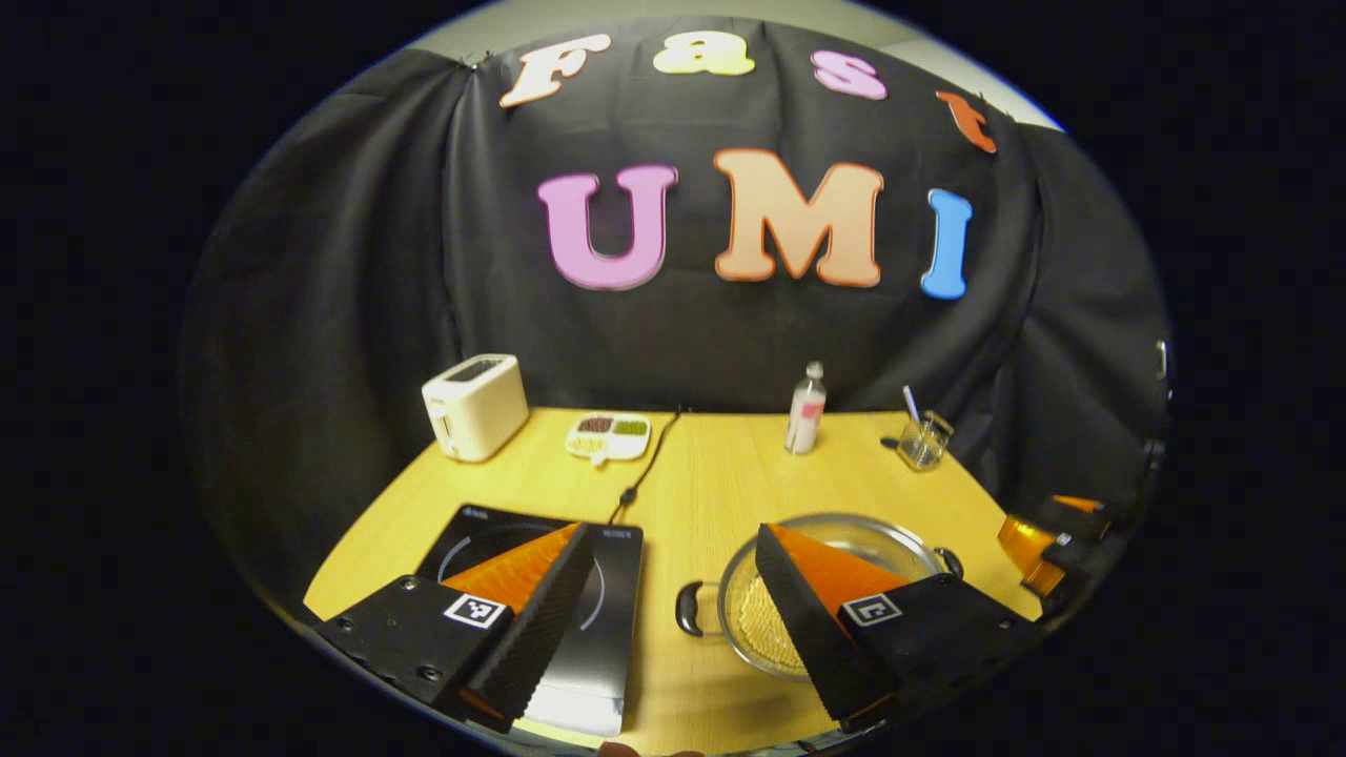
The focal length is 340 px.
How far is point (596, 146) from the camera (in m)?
0.511
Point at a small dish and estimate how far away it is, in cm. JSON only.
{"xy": [608, 436], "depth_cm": 65.9}
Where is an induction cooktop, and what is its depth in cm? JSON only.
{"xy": [612, 606], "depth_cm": 26.7}
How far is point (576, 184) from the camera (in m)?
0.557
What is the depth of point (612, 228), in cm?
60.4
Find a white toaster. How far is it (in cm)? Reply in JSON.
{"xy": [475, 407], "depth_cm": 53.4}
